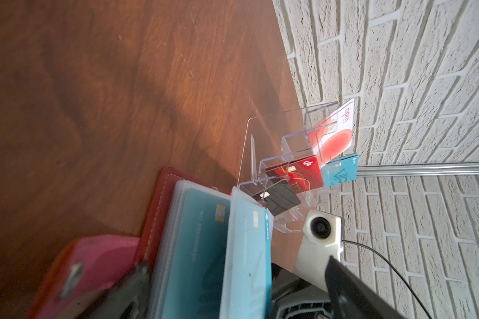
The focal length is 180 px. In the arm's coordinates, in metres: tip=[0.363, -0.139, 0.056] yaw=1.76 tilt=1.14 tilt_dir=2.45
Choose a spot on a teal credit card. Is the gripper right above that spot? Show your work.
Teal credit card: at (247, 248)
Spot straight below the gripper: (236, 269)
Error right in the picture: about 0.006 m
Error up in the picture: about 0.009 m
Picture right, in the arm's axes = (cos(yaw), sin(yaw)) = (cos(1.76), sin(1.76)) = (-0.188, 0.982)
Picture up, in the arm's axes = (-sin(yaw), cos(yaw)) = (-0.982, -0.188)
Move = error right * picture right + error up * picture up = 0.006 * (-0.188, 0.982) + 0.009 * (-0.982, -0.188) = (-0.010, 0.004) m
New position = tip + move = (0.363, -0.139) + (-0.010, 0.004) = (0.353, -0.135) m
Length of the move = sqrt((-0.010)^2 + 0.004^2) = 0.011 m
Lined up (within 0.02 m)? 0.011 < 0.02, so yes
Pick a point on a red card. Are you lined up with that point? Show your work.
Red card: at (305, 171)
Spot straight below the gripper: (236, 269)
Error right in the picture: about 0.125 m
Error up in the picture: about 0.062 m
Picture right, in the arm's axes = (cos(yaw), sin(yaw)) = (cos(1.76), sin(1.76)) = (-0.188, 0.982)
Picture up, in the arm's axes = (-sin(yaw), cos(yaw)) = (-0.982, -0.188)
Move = error right * picture right + error up * picture up = 0.125 * (-0.188, 0.982) + 0.062 * (-0.982, -0.188) = (-0.084, 0.111) m
New position = tip + move = (0.363, -0.139) + (-0.084, 0.111) = (0.279, -0.028) m
Length of the move = sqrt((-0.084)^2 + 0.111^2) = 0.139 m
Lined up (within 0.02 m)? 0.139 >= 0.02, so no
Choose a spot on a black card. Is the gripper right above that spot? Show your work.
Black card: at (280, 198)
Spot straight below the gripper: (236, 269)
Error right in the picture: about 0.117 m
Error up in the picture: about 0.033 m
Picture right, in the arm's axes = (cos(yaw), sin(yaw)) = (cos(1.76), sin(1.76)) = (-0.188, 0.982)
Picture up, in the arm's axes = (-sin(yaw), cos(yaw)) = (-0.982, -0.188)
Move = error right * picture right + error up * picture up = 0.117 * (-0.188, 0.982) + 0.033 * (-0.982, -0.188) = (-0.054, 0.109) m
New position = tip + move = (0.363, -0.139) + (-0.054, 0.109) = (0.309, -0.030) m
Length of the move = sqrt((-0.054)^2 + 0.109^2) = 0.122 m
Lined up (within 0.02 m)? 0.122 >= 0.02, so no
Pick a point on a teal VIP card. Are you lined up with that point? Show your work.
Teal VIP card: at (341, 174)
Spot straight below the gripper: (236, 269)
Error right in the picture: about 0.257 m
Error up in the picture: about 0.068 m
Picture right, in the arm's axes = (cos(yaw), sin(yaw)) = (cos(1.76), sin(1.76)) = (-0.188, 0.982)
Picture up, in the arm's axes = (-sin(yaw), cos(yaw)) = (-0.982, -0.188)
Move = error right * picture right + error up * picture up = 0.257 * (-0.188, 0.982) + 0.068 * (-0.982, -0.188) = (-0.115, 0.240) m
New position = tip + move = (0.363, -0.139) + (-0.115, 0.240) = (0.248, 0.101) m
Length of the move = sqrt((-0.115)^2 + 0.240^2) = 0.266 m
Lined up (within 0.02 m)? 0.266 >= 0.02, so no
